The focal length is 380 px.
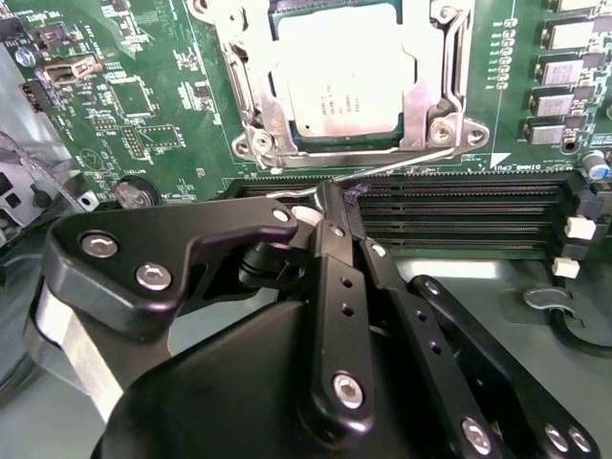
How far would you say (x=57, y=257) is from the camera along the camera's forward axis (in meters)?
0.068

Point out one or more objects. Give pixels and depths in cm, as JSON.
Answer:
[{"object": "locking lever", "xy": [410, 162], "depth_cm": 14.9}, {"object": "cpu cover", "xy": [426, 96], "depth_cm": 12.9}]

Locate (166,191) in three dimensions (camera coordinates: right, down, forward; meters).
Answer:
(-0.070, -0.018, 0.193)

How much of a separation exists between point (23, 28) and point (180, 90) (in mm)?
68

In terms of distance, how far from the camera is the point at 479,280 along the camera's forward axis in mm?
174

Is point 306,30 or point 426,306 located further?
point 306,30

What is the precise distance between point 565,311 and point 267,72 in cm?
15.1

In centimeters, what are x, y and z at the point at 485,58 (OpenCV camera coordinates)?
(5.9, -5.5, 12.3)

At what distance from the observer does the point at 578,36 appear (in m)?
0.108

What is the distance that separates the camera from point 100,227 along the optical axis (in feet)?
0.256

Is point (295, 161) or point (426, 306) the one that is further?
point (295, 161)

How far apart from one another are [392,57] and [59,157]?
0.638 feet

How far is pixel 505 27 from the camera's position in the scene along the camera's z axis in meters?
0.116

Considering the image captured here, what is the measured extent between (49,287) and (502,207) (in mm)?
153

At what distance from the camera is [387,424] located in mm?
67

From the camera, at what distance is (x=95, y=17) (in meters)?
0.143

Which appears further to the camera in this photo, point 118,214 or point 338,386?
point 118,214

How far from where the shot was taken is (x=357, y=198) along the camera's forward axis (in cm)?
16.6
